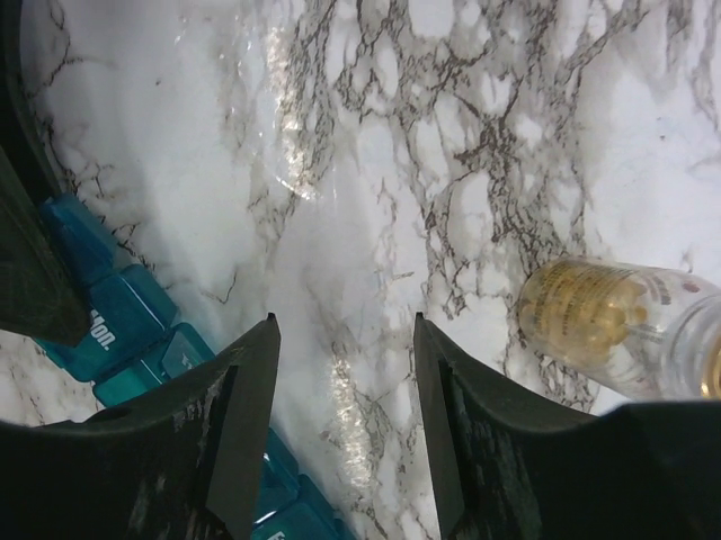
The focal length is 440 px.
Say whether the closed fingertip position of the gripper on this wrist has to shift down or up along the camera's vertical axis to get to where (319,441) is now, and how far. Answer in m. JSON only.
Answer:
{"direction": "down", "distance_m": 0.059}

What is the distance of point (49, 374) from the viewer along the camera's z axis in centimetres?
18.0

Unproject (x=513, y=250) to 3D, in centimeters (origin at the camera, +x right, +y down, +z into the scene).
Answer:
(7.2, -1.1, 21.2)

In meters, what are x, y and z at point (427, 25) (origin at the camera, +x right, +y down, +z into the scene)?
(0.028, -0.108, 0.192)

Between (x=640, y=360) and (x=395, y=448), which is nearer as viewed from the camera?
(x=640, y=360)

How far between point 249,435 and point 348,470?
115 mm

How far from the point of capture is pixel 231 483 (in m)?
0.10

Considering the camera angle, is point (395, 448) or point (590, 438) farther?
point (395, 448)

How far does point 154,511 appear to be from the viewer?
6.4cm

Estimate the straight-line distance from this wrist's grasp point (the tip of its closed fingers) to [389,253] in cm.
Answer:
6.1

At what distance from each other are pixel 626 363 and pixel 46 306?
19.5 cm

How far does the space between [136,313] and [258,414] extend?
7.0 cm

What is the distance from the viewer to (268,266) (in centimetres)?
19.1

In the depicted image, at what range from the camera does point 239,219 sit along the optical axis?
7.36 inches

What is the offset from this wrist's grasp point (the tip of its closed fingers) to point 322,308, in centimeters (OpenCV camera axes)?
(-1.2, -0.3, 4.9)

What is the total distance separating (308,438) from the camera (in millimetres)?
204

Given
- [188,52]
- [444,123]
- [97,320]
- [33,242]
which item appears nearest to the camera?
[33,242]

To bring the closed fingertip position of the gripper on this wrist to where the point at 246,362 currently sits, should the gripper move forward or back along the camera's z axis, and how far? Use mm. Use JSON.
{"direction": "back", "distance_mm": 42}

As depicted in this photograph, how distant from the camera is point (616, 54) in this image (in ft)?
0.69

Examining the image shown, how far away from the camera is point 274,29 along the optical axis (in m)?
0.18

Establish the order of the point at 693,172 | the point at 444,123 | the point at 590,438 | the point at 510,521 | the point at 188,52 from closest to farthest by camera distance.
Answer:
the point at 590,438 < the point at 510,521 < the point at 188,52 < the point at 444,123 < the point at 693,172

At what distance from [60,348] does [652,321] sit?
0.666ft

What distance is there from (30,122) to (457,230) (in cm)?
17.3

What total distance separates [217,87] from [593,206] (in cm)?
18.2

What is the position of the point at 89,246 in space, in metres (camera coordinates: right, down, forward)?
(-0.093, -0.009, 0.149)

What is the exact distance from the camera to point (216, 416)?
0.09 m

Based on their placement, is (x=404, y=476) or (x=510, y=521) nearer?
(x=510, y=521)
